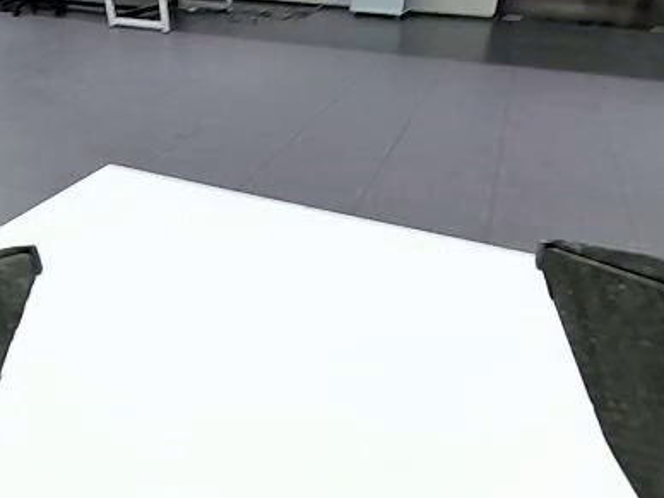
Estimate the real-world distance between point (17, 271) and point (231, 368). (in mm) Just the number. 263
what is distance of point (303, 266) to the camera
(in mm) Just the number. 449
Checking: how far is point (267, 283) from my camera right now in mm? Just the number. 428
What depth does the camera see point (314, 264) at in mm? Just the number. 453
